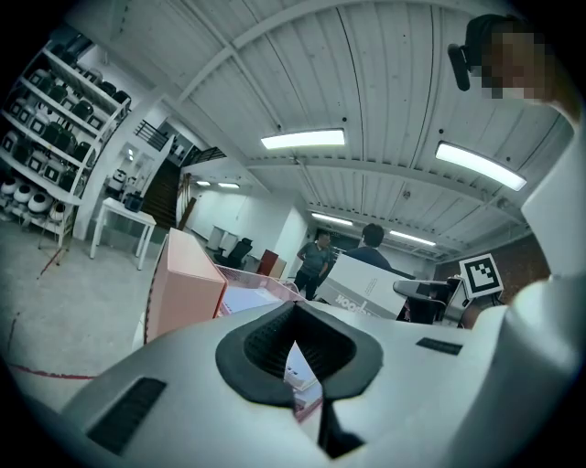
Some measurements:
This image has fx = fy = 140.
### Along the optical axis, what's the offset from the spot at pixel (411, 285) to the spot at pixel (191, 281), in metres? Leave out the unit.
-0.08

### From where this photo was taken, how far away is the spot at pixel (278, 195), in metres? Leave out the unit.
4.02

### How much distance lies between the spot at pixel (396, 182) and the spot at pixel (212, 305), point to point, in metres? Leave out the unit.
2.80

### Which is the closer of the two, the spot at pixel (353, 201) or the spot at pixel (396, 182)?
spot at pixel (396, 182)

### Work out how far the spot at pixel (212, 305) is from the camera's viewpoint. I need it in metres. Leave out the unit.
0.12

